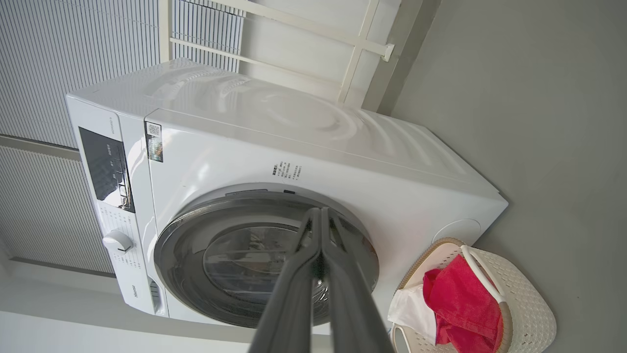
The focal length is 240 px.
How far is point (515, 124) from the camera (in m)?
0.533
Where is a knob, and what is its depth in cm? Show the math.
Pixel: (116, 240)
Edge pixels: (108, 233), (125, 251)
Size in the image = √((125 - 108)² + (251 - 233)²) = 25 px
Physical size ≈ 5.0 cm
Depth = focal length × physical size / size in the image = 240 × 5.0 / 25 = 48.0 cm
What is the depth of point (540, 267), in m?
0.429
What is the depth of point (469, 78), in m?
0.710
